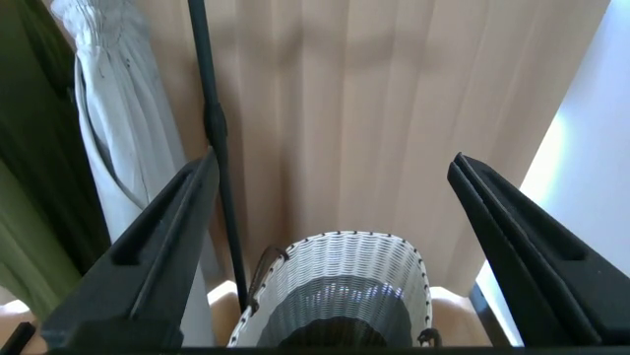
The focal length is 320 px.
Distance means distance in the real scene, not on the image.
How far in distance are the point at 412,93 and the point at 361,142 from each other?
0.158m

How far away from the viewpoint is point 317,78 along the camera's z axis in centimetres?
65.3

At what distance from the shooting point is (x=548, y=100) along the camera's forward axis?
2.375 ft

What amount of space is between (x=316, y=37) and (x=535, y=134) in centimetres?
58.0

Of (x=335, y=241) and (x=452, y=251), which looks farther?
(x=452, y=251)

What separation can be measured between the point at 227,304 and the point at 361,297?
0.490m

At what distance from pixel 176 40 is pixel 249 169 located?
1.018 feet

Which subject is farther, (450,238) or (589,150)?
(450,238)

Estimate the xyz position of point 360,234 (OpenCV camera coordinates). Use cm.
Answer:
(10.9, 12.7, 74.1)

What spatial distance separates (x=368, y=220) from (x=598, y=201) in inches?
20.40

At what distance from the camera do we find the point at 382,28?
612 mm

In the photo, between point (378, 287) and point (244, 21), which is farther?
point (378, 287)

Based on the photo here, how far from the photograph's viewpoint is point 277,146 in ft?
2.426

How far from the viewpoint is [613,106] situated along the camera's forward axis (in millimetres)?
626

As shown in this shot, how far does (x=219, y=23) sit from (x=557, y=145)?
78.8cm

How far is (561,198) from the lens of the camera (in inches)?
29.93

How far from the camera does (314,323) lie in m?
0.829

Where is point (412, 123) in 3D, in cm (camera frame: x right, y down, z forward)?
(23.4, -13.0, 75.9)

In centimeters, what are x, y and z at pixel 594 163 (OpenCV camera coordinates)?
(59.4, -3.3, 67.5)

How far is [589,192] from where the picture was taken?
69.1 centimetres

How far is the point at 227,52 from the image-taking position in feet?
1.952
